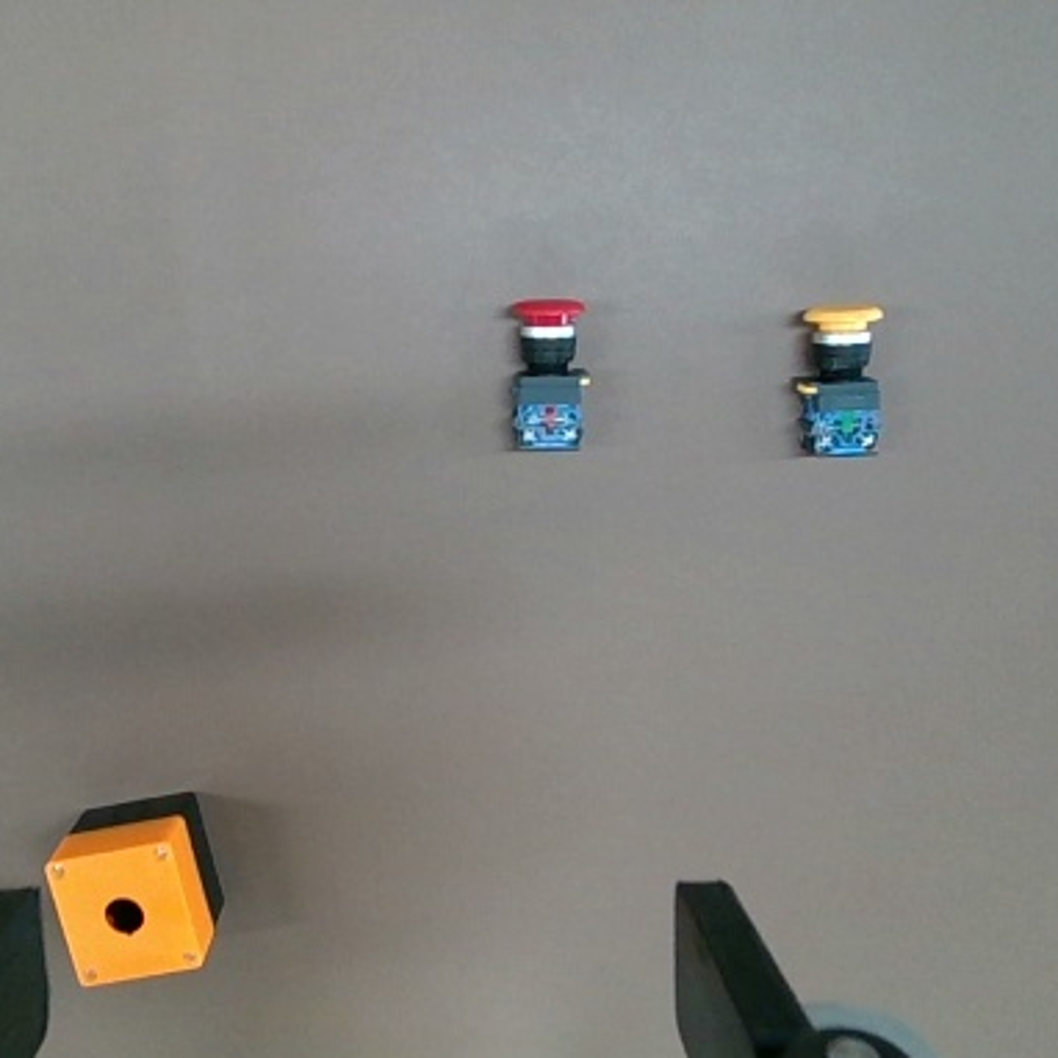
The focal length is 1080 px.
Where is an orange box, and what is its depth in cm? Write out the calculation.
Location: (131, 876)
Endpoints: (120, 803), (150, 975)
Size in pixels = √((150 - 120)² + (975 - 803)²) = 175 px
Real size ≈ 9.8 cm
Distance = focal length × real size / size in pixels = 1080 × 9.8 / 175 = 60.5 cm
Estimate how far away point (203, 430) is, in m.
0.593
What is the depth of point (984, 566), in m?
0.600
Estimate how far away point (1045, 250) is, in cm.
56.4
